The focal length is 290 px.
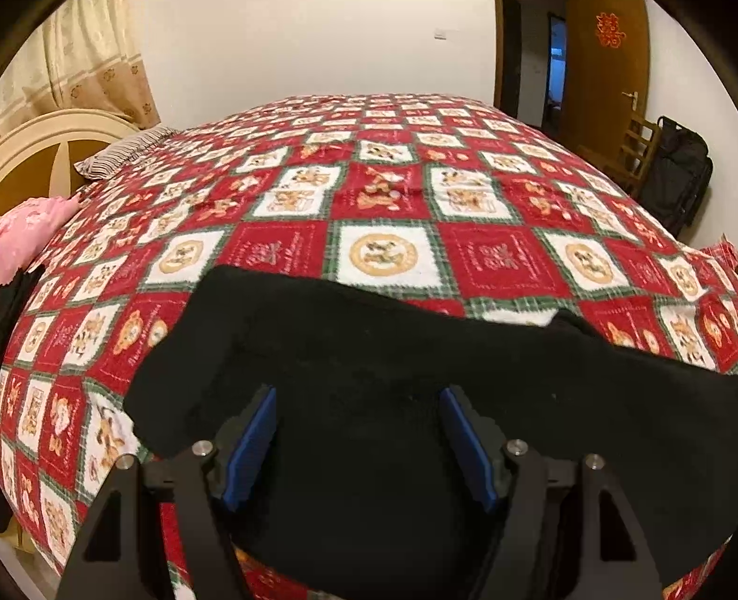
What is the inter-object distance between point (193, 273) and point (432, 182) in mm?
263

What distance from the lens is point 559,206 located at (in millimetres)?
275

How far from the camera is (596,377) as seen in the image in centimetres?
11.4

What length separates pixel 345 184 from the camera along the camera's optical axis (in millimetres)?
309

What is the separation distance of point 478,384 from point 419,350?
0.032 m

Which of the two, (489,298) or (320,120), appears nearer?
(489,298)

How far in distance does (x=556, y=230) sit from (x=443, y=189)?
12.8 cm

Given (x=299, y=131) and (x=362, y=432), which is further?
(x=299, y=131)

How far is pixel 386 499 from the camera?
88 mm

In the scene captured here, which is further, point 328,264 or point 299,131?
point 299,131

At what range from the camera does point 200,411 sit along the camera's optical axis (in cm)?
11.3

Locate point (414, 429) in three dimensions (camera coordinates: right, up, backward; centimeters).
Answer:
(1.9, -5.2, -10.9)

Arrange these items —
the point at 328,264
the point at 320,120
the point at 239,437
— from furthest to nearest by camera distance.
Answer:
the point at 320,120
the point at 328,264
the point at 239,437

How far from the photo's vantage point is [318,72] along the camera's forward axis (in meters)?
1.483

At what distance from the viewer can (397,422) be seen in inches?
4.39

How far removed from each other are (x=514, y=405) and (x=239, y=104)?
218.5 cm

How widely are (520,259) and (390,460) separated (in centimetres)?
18.6

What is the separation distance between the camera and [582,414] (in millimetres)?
103

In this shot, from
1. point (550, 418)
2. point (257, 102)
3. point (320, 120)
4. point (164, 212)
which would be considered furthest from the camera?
point (257, 102)

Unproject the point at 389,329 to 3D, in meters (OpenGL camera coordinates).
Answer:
(0.010, -0.014, -0.143)

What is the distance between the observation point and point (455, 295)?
0.186 metres

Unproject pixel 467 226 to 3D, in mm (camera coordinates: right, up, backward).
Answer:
(88, 66, -245)

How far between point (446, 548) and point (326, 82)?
85.51 inches
